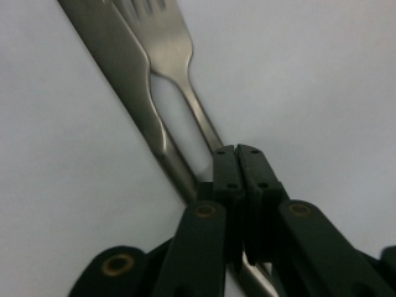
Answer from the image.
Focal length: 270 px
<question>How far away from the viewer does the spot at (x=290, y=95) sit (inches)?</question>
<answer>Close to 4.8 inches.</answer>
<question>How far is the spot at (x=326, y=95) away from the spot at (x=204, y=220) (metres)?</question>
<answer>The distance is about 0.093 metres.</answer>
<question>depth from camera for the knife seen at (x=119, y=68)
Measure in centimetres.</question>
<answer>It's roughly 11.4 centimetres from the lens.</answer>
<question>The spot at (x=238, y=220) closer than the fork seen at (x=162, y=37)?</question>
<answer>yep</answer>
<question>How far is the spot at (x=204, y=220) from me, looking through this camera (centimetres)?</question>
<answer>6.3 centimetres from the camera.</answer>
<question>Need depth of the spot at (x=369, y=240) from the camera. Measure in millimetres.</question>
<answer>Estimated at 131 millimetres.</answer>
